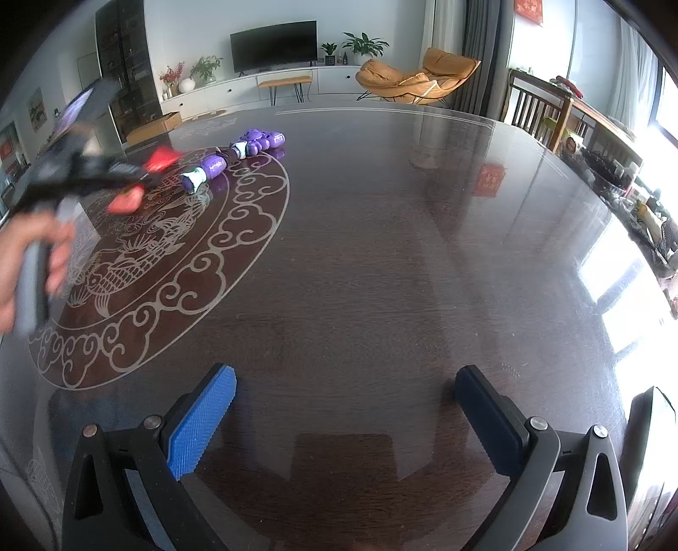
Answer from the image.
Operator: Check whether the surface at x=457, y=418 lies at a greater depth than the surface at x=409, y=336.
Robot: no
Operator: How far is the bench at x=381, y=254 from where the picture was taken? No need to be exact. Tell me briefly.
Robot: The bench at x=381, y=254 has a depth from the camera of 6 inches.
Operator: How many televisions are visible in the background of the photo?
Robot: There is one television visible in the background.
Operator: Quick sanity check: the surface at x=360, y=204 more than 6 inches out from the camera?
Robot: yes
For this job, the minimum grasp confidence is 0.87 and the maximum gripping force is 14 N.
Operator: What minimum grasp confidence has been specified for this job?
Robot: The specified minimum grasp confidence is 0.87.
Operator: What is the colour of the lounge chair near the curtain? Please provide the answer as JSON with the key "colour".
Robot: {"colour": "orange-tan"}
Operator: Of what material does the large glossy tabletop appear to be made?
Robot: The tabletop appears to be made of polished dark wood.
